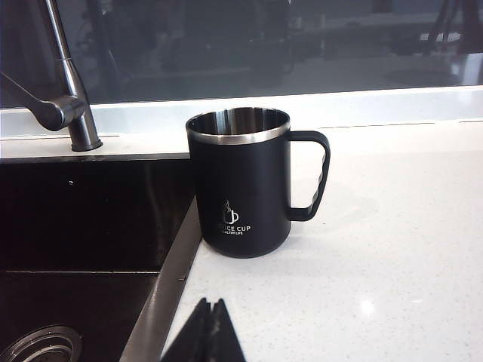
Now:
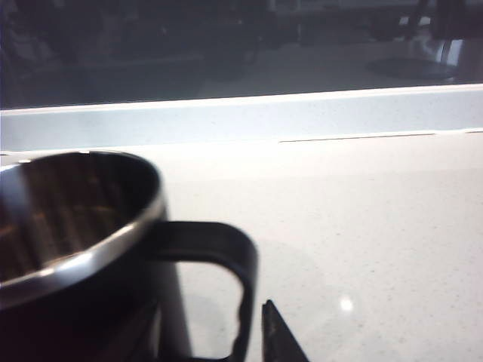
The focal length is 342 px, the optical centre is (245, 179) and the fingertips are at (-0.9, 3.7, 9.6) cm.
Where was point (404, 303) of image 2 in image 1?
[402, 202]
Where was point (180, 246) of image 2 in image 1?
[298, 133]
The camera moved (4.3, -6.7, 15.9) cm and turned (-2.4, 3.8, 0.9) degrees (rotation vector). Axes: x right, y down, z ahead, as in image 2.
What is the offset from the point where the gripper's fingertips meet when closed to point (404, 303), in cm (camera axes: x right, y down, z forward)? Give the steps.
Match in image 1: (402, 202)
Lens distortion: small
Corrected for the turn = (402, 202) rotated by (2.4, -3.8, -0.9) degrees = (375, 185)
Shift in y = 185 - 303 = -118 px
Pixels from centre = 185 - 179 = 6 px
Depth = (focal length * move down - pixels from centre * move ahead) / shift = (342 * (-6.7) - 6 * 15.9) / (-118) = (-2291.4 - 95.4) / (-118) = -2386.8 / (-118) = 20.2 cm
Right of the camera = (x - centre x) * depth / focal length = (404 - 245) * 20.2 / 342 = 9.4 cm
Down from the camera = (y - centre y) * depth / focal length = (303 - 179) * 20.2 / 342 = 7.3 cm
Offset = (right, down, depth) - fingertips = (9.4, 7.3, 20.2) - (-0.9, 3.7, 9.6) = (10.3, 3.6, 10.6) cm
If I closed now, would that point be between the fingertips? no
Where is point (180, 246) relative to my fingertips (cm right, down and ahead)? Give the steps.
Match in image 1: (298, 133)
Lens distortion: small
Corrected for the turn = (298, 133) rotated by (2.4, -3.8, -0.9) degrees = (274, 118)
Shift in y = 118 - 246 = -128 px
Pixels from centre = 118 - 179 = -61 px
Depth = (focal length * move down - pixels from centre * move ahead) / shift = (342 * (-6.7) - (-61) * 15.9) / (-128) = (-2291.4 - (-969.9)) / (-128) = -1321.5 / (-128) = 10.3 cm
Right of the camera = (x - centre x) * depth / focal length = (180 - 245) * 10.3 / 342 = -2.0 cm
Down from the camera = (y - centre y) * depth / focal length = (246 - 179) * 10.3 / 342 = 2.0 cm
Offset = (right, down, depth) - fingertips = (-2.0, 2.0, 10.3) - (-0.9, 3.7, 9.6) = (-1.1, -1.7, 0.7) cm
If I closed now, would that point be between the fingertips? maybe
